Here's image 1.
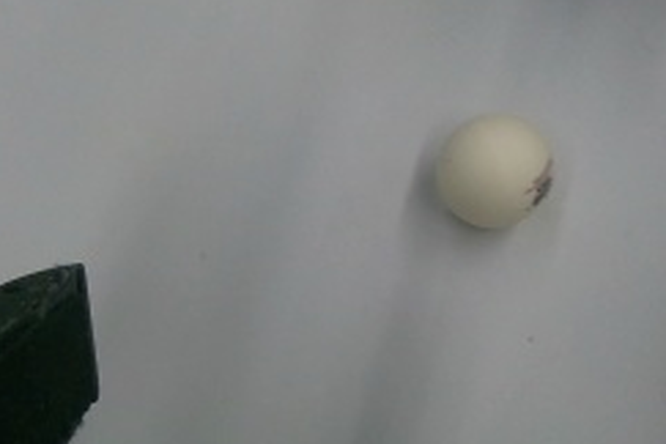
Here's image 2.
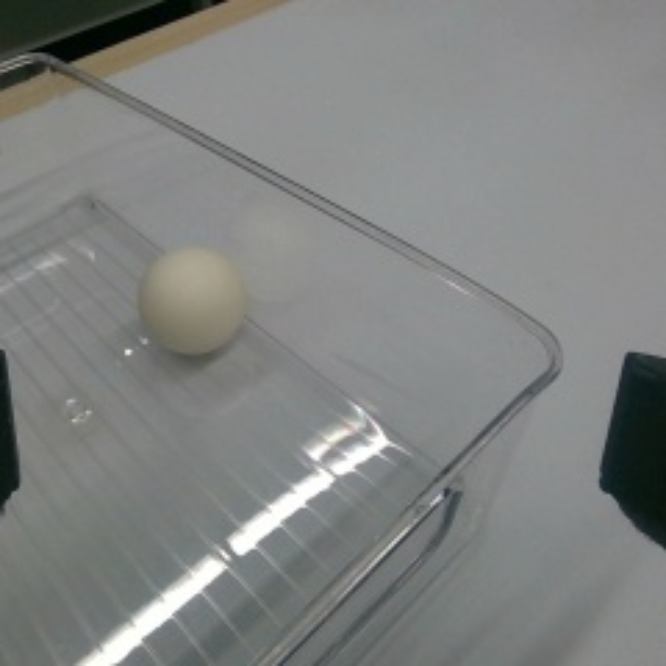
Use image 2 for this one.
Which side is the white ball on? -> left
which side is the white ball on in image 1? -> right
